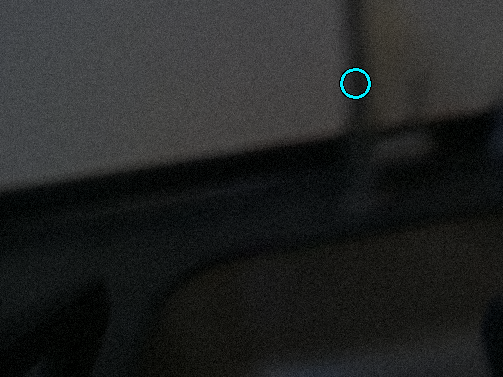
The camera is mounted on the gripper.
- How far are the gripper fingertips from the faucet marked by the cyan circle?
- ~318 mm.
